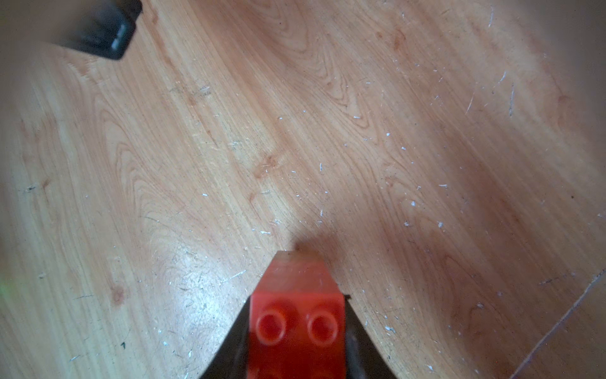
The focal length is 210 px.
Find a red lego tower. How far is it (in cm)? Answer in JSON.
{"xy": [297, 299], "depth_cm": 7.0}
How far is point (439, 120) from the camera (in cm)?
20.2
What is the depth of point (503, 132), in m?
0.196
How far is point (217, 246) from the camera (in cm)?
19.2
